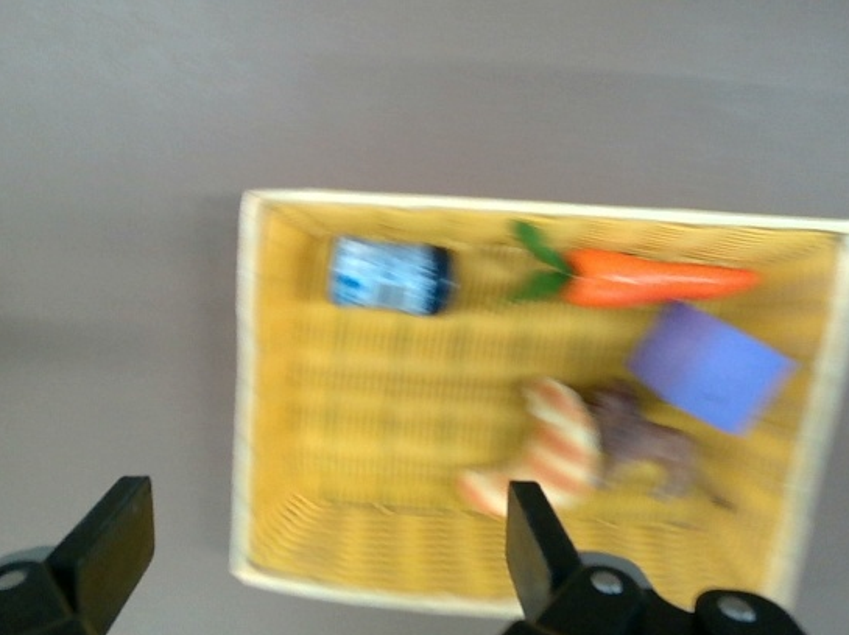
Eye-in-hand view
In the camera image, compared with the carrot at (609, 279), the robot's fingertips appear lower.
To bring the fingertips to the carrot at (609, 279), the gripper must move 17 centimetres right, 3 centimetres up and 25 centimetres forward.
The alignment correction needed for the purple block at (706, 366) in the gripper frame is 23 centimetres right and 3 centimetres down.
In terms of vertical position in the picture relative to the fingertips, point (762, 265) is further up.
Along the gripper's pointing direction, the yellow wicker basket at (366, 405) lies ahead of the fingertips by 29 centimetres.
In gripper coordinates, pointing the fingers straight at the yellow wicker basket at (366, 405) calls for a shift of 1 centimetre right and 7 centimetres down.
